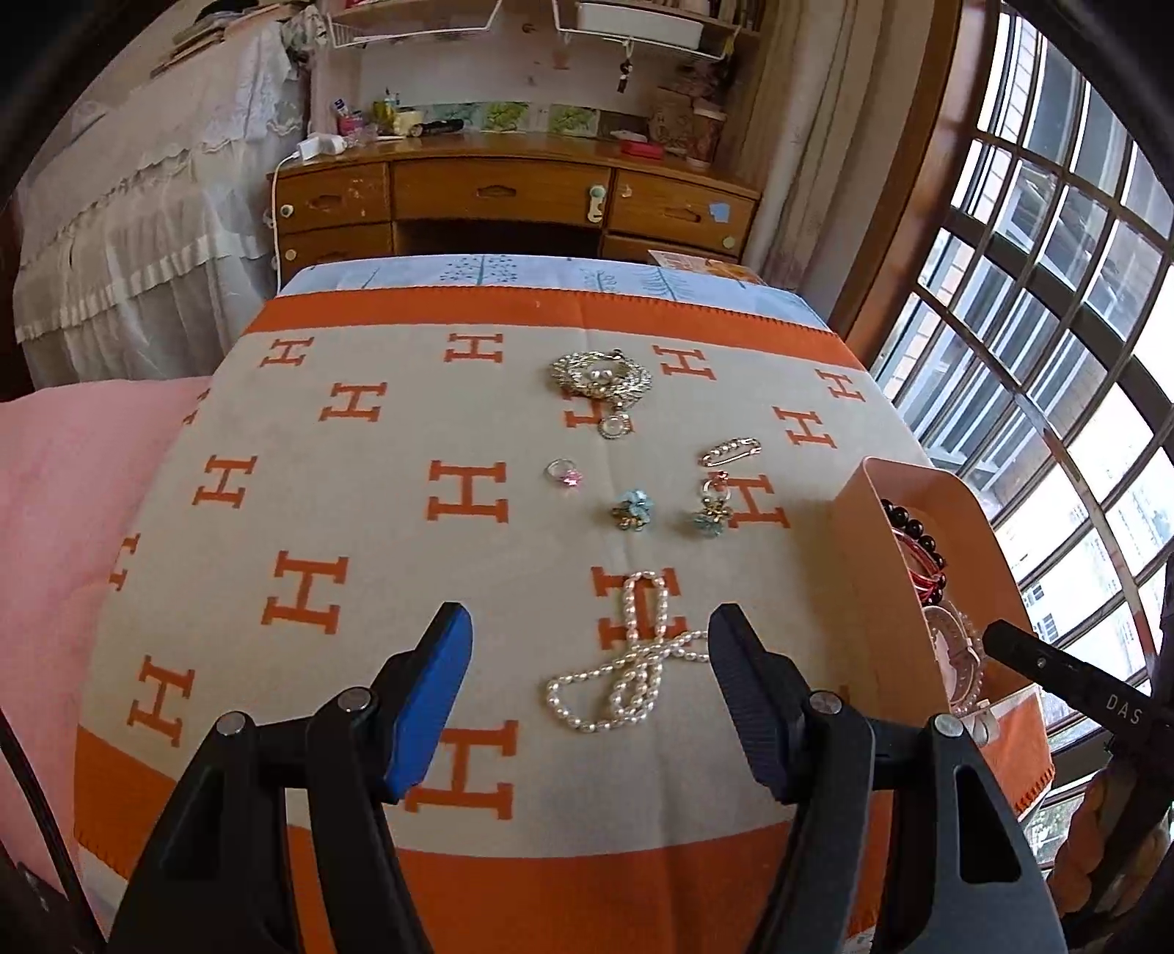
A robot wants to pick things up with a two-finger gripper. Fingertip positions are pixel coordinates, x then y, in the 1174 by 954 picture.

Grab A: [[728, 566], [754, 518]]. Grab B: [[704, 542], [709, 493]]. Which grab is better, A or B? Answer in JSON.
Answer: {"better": "B", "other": "misses"}

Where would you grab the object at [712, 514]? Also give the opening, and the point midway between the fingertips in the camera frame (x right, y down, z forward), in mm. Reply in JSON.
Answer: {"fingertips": [[688, 552], [732, 491]], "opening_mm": 60, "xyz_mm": [74, 13, 257]}

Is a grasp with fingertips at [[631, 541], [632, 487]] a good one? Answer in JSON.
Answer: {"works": true}

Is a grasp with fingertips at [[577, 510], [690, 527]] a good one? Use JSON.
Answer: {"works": true}

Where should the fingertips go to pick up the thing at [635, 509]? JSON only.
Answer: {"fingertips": [[624, 478], [648, 555]]}

